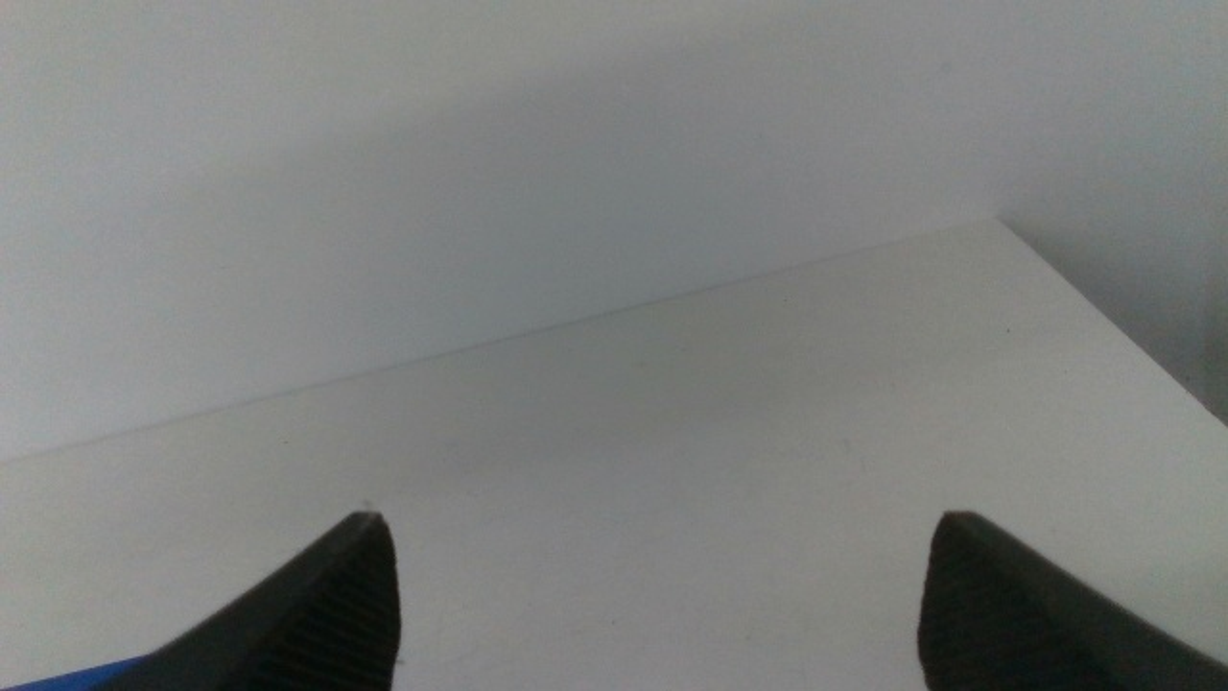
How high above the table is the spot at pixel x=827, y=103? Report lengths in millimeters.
Its height is 111 mm.

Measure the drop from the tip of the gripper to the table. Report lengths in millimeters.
The drop is 178 mm.

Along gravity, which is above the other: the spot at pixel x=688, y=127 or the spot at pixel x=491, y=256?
The spot at pixel x=688, y=127 is higher.

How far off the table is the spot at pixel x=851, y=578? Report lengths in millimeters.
It's 0 mm up.

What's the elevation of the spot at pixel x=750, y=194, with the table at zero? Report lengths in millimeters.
Its height is 63 mm.

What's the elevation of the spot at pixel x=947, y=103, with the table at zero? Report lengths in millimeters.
It's 89 mm up.

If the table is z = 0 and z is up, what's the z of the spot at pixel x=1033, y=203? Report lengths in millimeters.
It's 0 mm up.

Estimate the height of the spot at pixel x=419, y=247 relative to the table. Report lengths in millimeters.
Its height is 89 mm.

